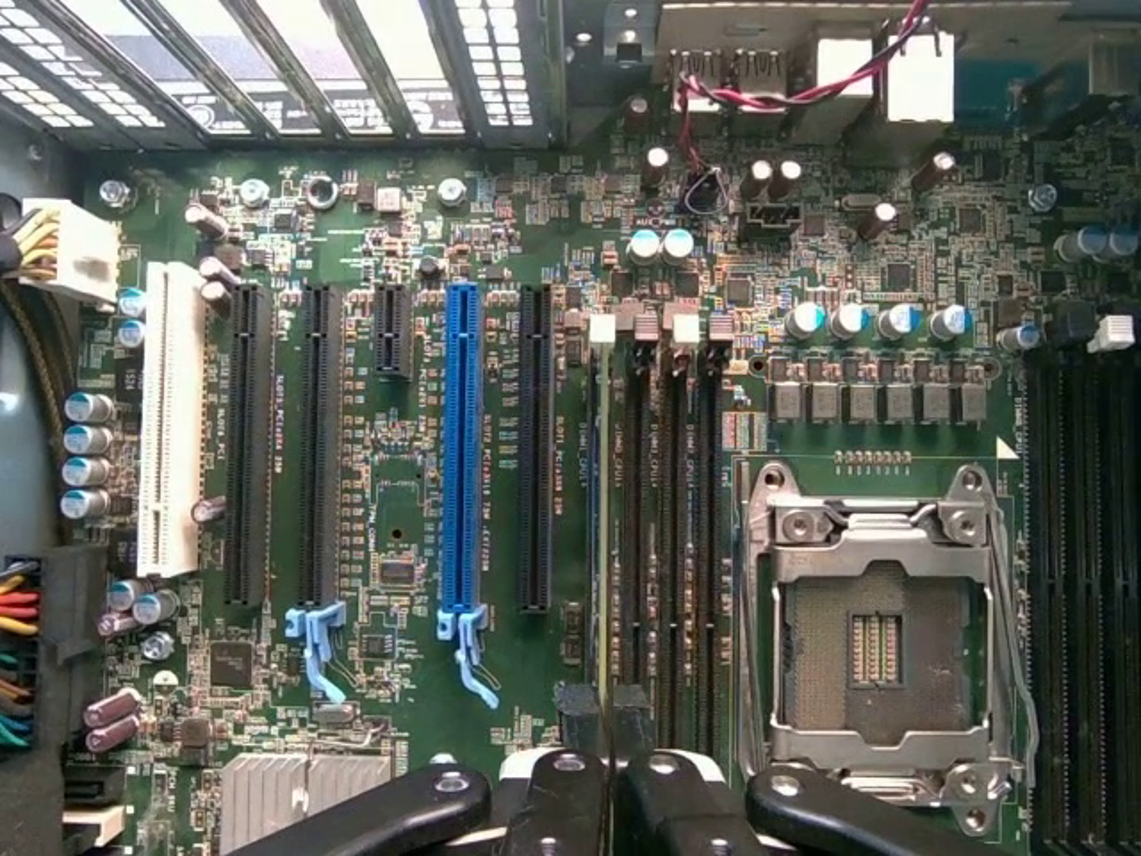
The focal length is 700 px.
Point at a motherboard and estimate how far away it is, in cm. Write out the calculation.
Pixel: (489, 436)
Edge pixels: (70, 491), (1029, 486)
Span in pixels = sqrt((1029 - 70)^2 + (491 - 486)^2) = 959 px
True span: about 27.3 cm
Depth = focal length * true span / span in pixels = 700 * 27.3 / 959 = 19.9 cm
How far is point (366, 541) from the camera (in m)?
0.202
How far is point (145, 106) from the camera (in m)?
0.185
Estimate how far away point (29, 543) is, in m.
0.195
